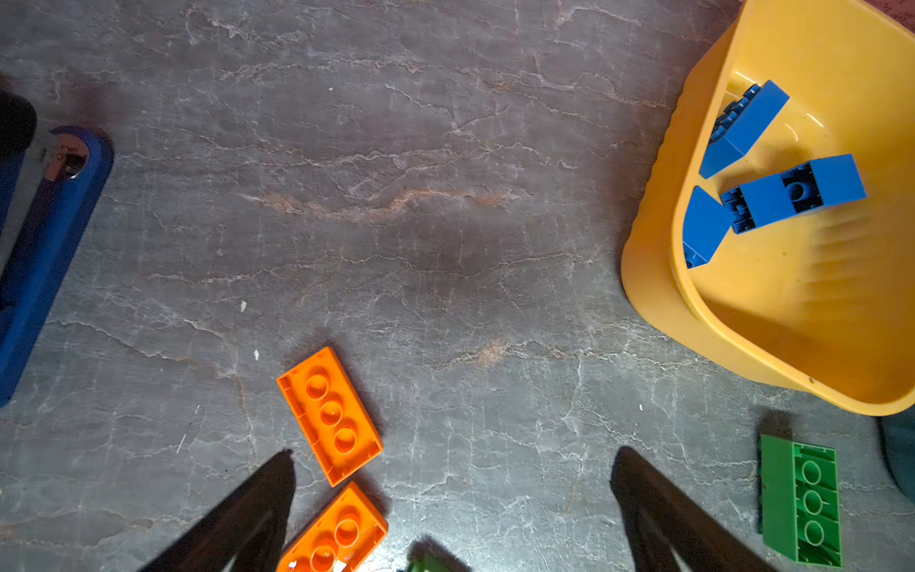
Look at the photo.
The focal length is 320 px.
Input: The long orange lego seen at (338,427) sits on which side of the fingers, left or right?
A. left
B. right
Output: A
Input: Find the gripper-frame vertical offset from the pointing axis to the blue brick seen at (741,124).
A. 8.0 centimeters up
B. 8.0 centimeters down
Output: A
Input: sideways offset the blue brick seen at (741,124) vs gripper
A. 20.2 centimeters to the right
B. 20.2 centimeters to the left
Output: A
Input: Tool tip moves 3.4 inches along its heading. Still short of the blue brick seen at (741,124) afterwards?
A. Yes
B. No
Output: A
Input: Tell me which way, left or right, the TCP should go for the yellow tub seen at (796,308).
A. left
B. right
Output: B
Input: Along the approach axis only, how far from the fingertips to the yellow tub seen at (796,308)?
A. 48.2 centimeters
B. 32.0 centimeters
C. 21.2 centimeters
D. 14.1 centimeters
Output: D
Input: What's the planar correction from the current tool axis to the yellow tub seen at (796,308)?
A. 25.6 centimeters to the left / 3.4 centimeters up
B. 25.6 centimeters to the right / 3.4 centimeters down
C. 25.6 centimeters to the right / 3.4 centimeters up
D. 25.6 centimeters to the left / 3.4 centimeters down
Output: B
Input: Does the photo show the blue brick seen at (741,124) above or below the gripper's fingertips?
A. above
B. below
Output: A
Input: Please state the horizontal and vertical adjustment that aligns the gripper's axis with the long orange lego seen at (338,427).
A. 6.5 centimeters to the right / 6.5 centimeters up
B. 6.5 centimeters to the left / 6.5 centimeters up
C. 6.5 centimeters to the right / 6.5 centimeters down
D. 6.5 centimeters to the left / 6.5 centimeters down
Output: D
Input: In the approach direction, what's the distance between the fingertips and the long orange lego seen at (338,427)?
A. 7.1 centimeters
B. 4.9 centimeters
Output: A
